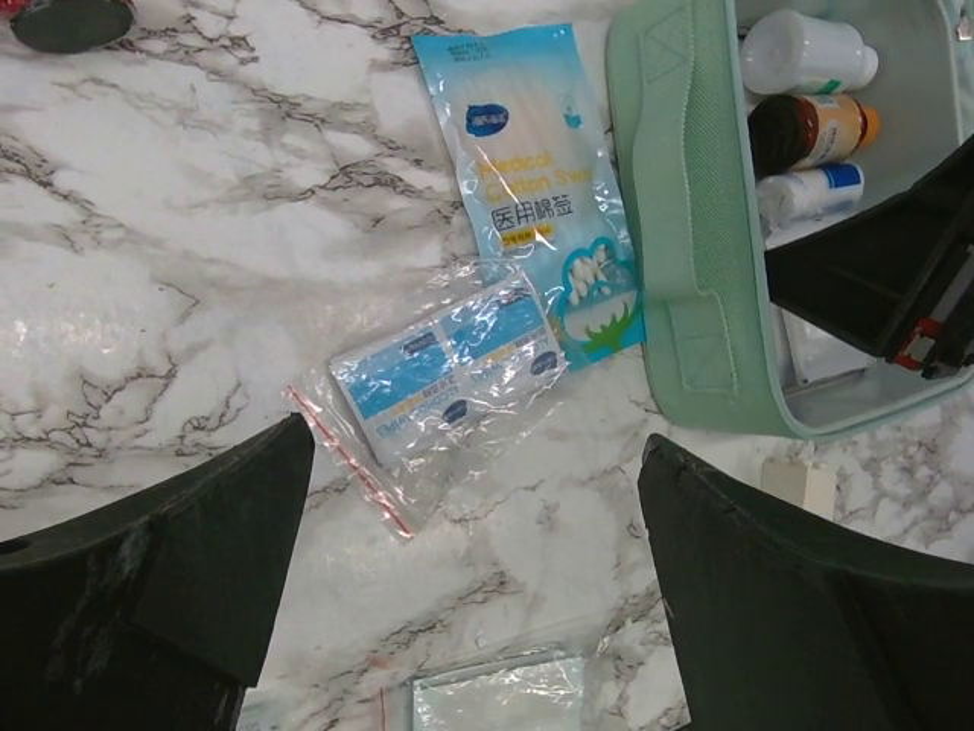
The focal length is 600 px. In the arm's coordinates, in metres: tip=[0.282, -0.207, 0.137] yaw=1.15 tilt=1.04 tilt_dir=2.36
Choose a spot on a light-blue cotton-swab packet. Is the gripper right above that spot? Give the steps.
Light-blue cotton-swab packet: at (533, 168)
Where the gripper would land: (330, 433)
Error right in the image ≈ 0.101 m
Error up in the image ≈ 0.134 m
Image right, in the arm's axes = (cos(yaw), sin(yaw)) = (cos(1.15), sin(1.15)) = (0.408, 0.913)
Image up, in the arm's axes = (-sin(yaw), cos(yaw)) = (-0.913, 0.408)
Move = error right · image right + error up · image up = 0.101 · (0.408, 0.913) + 0.134 · (-0.913, 0.408) = (-0.081, 0.147) m
Target = tip + move = (0.282, -0.207) + (-0.081, 0.147) = (0.201, -0.060) m
Distance to move = √((-0.081)² + 0.147²) = 0.168 m
Lined up (within 0.02 m)? 0.168 ≥ 0.02, so no
